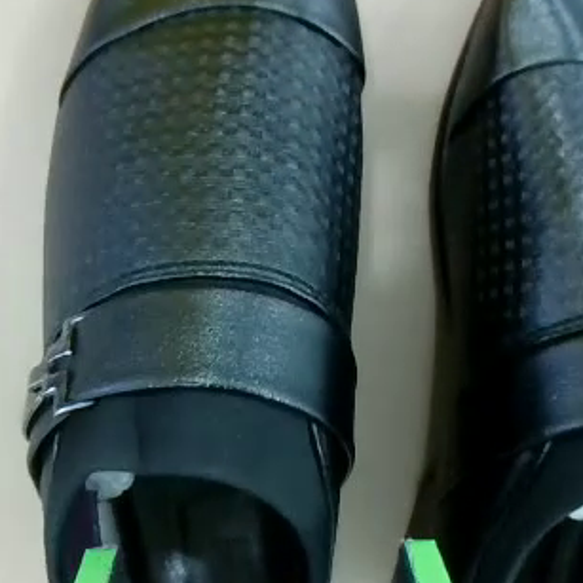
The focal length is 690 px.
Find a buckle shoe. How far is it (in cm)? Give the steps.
Location: (196, 194)
Opposite edges: (44, 348), (353, 356)
Apparent size = sqrt((353 - 44)^2 + (356 - 348)^2) = 309 px
Actual size ≈ 6.9 cm
Distance = focal length * actual size / apparent size = 690 * 6.9 / 309 = 15.4 cm
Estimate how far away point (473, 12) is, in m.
0.194
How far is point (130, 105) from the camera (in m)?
0.158
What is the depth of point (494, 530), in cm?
15.2
